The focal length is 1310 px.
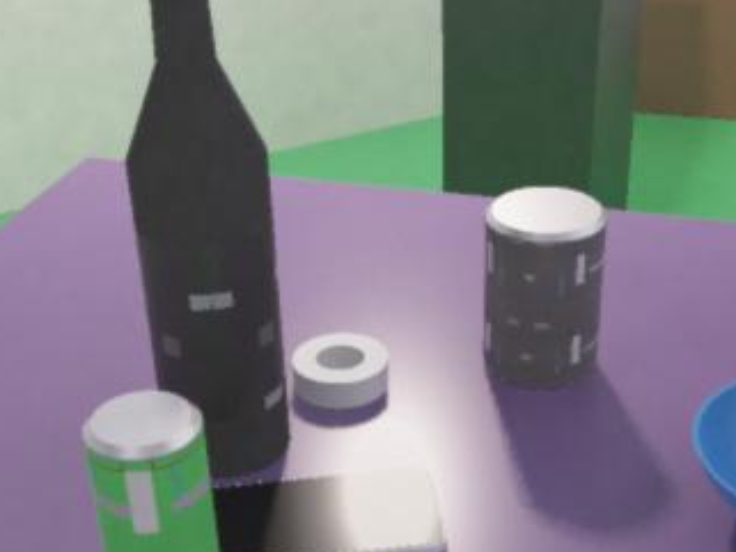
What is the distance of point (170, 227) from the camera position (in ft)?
2.26

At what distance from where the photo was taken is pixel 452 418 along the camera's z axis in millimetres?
811

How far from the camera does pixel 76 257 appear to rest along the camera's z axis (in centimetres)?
103.0

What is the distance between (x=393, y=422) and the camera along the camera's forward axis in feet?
2.65

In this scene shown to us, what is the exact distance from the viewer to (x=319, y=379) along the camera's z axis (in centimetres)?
82.1

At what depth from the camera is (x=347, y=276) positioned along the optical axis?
3.235ft

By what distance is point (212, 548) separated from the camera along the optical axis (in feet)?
1.98

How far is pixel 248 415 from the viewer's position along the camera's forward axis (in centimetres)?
74.7

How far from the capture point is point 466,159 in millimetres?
2498
